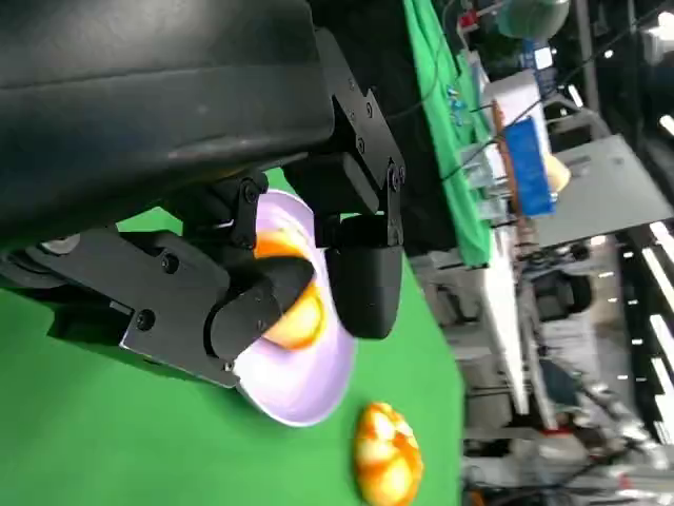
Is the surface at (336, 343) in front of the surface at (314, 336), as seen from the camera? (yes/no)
No.

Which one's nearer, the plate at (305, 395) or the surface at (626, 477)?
The plate at (305, 395).

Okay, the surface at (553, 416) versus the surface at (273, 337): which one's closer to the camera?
The surface at (273, 337).

